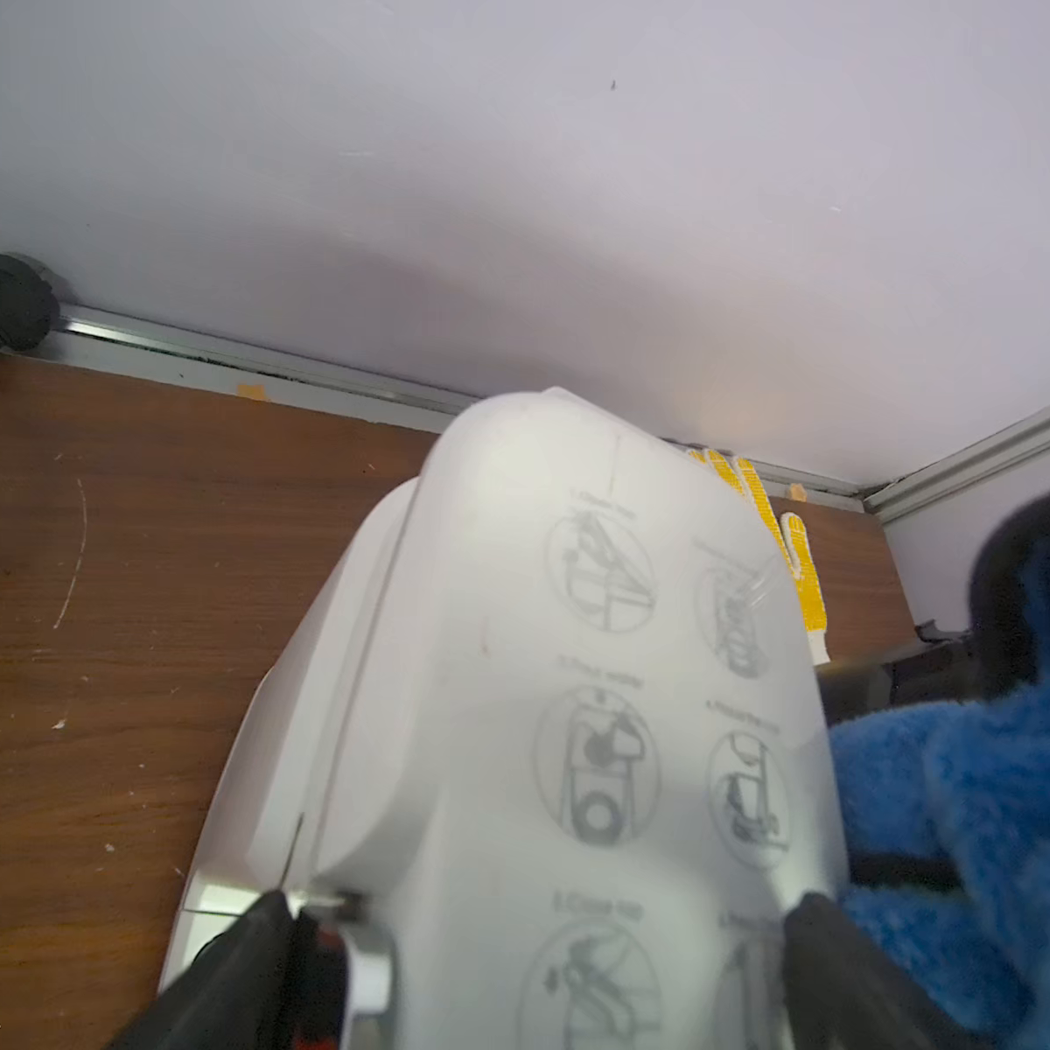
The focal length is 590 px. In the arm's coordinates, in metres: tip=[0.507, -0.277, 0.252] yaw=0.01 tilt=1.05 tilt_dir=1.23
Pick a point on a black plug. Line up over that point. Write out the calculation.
Black plug: at (11, 308)
Where the gripper would land: (533, 883)
Gap right in the image ≈ -0.170 m
Gap up in the image ≈ 0.232 m
Image right, in the arm's axes = (cos(yaw), sin(yaw)) = (cos(0.01), sin(0.01)) = (1.000, 0.010)
Image up, in the arm's axes = (-sin(yaw), cos(yaw)) = (-0.010, 1.000)
Move = gap right × image right + gap up × image up = -0.170 × (1.000, 0.010) + 0.232 × (-0.010, 1.000) = (-0.172, 0.230) m
New position = tip + move = (0.507, -0.277) + (-0.172, 0.230) = (0.335, -0.047) m
Length of the move = √((-0.172)² + 0.230²) = 0.287 m
Lined up before moving (within 0.02 m)? 0.287 ≥ 0.02, so no
